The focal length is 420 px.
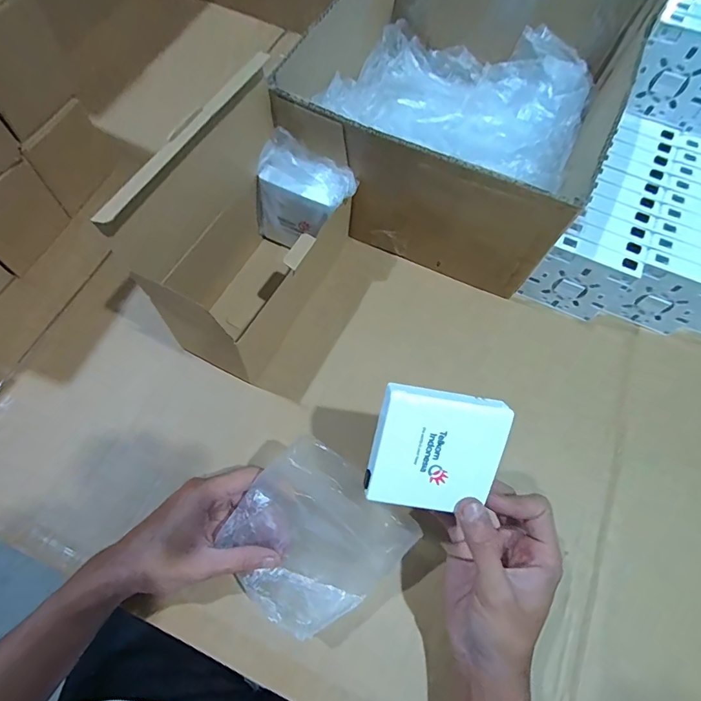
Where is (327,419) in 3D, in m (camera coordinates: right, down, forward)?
(-0.024, 0.070, 0.418)

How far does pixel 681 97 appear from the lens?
0.474 meters

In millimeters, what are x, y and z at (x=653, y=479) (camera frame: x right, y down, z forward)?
(298, 129, 426)

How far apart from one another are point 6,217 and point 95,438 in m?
0.267

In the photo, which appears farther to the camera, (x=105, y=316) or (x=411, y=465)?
(x=105, y=316)

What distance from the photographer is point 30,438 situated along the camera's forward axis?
0.397 metres

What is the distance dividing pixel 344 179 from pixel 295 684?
442mm

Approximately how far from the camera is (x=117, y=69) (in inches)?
25.80

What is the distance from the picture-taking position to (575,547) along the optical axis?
392 millimetres

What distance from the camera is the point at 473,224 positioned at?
0.429 meters

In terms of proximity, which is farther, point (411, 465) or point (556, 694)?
point (556, 694)

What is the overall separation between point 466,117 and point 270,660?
637 millimetres

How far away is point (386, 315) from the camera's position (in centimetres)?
48.3

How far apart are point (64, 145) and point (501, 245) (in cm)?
47.9

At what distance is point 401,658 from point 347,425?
0.658ft

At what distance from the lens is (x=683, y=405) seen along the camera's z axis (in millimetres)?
451

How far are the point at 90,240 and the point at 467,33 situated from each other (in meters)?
0.539

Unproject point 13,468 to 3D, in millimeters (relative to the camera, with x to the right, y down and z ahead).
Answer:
(-321, 113, 383)

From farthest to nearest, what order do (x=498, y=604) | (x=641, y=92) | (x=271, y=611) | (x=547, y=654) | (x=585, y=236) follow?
(x=641, y=92), (x=585, y=236), (x=547, y=654), (x=271, y=611), (x=498, y=604)

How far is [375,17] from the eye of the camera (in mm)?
551

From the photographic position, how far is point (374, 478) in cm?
29.5

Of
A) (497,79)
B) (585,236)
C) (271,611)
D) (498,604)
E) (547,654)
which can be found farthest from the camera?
(497,79)

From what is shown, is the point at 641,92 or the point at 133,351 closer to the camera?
the point at 133,351
